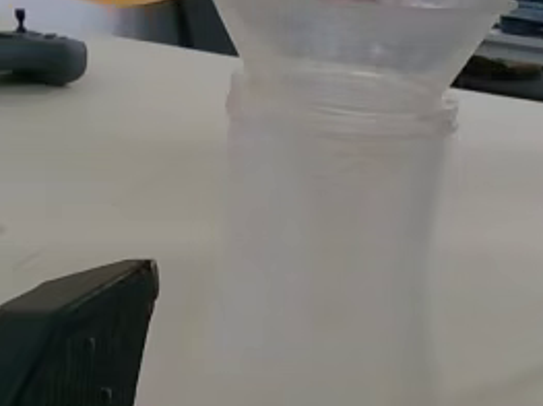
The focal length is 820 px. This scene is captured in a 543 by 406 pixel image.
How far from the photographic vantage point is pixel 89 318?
0.267ft

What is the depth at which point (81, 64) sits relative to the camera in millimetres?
705

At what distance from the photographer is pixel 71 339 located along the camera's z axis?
76mm

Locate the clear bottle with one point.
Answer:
(333, 363)

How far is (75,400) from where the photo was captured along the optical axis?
7.6 centimetres

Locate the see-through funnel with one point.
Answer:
[349,11]
